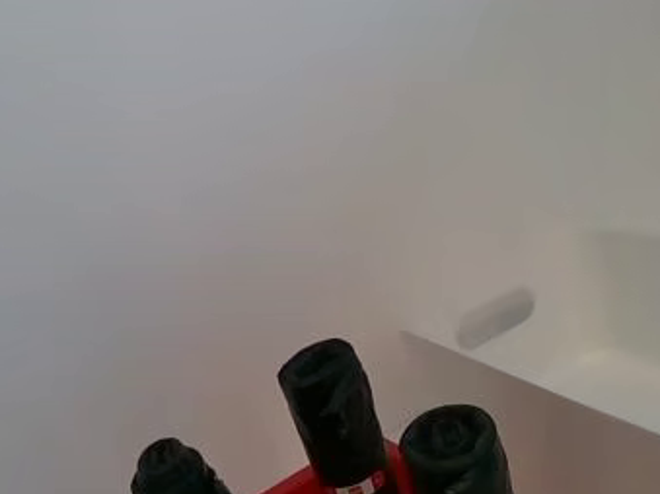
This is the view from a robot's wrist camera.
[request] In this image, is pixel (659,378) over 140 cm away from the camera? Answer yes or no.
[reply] No.
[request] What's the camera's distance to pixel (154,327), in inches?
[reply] 20.1 in.
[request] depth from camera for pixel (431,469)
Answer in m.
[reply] 0.294 m.
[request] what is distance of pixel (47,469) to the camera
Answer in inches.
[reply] 19.1 in.
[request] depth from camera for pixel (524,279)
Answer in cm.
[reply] 60.8 cm.
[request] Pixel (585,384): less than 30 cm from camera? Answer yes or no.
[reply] No.
